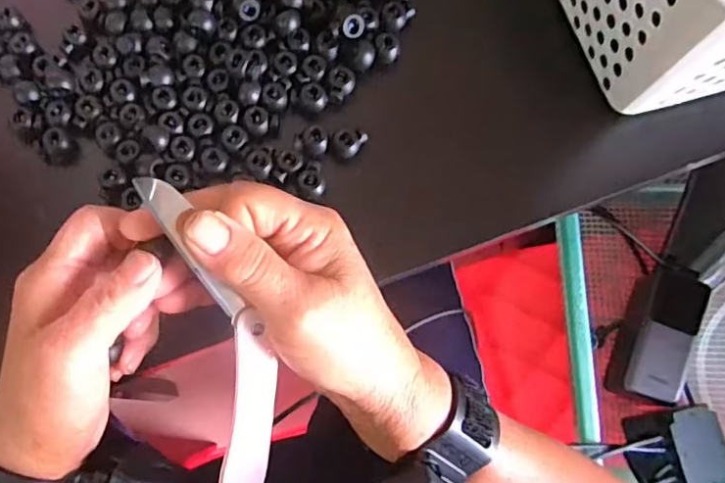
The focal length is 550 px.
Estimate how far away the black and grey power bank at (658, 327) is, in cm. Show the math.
Endpoints: (677, 268), (638, 400)
Actual size ~ 13.9 cm
Size in the image = sqrt((677 - 638)**2 + (400 - 268)**2) = 138 px
Distance from the camera = focal length * actual size / size in the image = 550 * 13.9 / 138 = 55.4 cm
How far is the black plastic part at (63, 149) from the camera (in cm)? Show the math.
Endpoints: (39, 146), (80, 146)
Actual size ~ 2.6 cm
Size in the image = 80 - 39 = 41 px
Distance from the camera = focal length * actual size / size in the image = 550 * 2.6 / 41 = 34.9 cm
